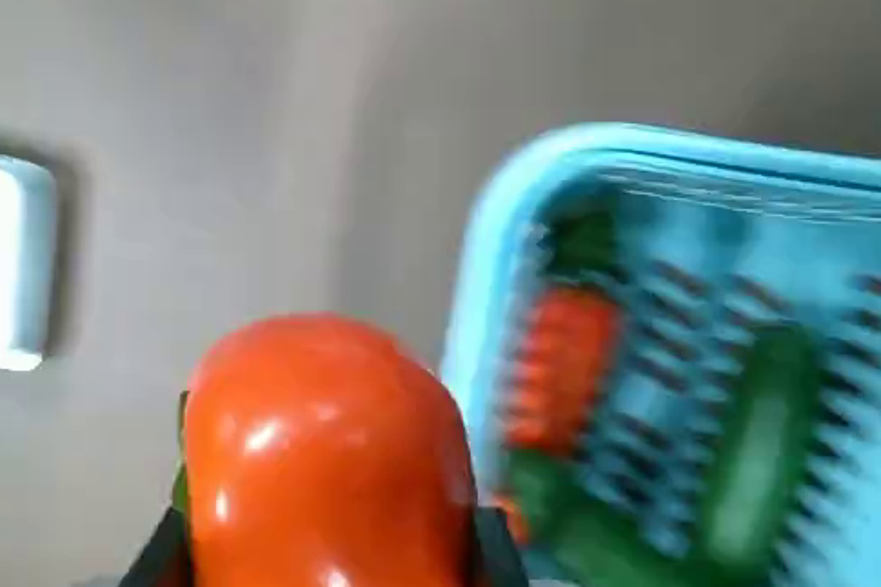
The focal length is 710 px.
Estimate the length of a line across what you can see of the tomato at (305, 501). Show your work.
Physical span: about 5.8 cm
Edges: (192, 512), (472, 487)
Span in the image = sqrt((472 - 192)^2 + (512 - 487)^2) = 281 px
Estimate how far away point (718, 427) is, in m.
0.37
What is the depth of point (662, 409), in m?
0.40
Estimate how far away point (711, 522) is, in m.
0.36
